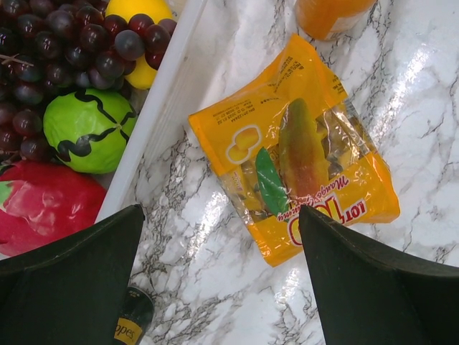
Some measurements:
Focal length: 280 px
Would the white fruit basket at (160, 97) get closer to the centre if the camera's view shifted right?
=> No.
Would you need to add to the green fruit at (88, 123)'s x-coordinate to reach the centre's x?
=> Yes.
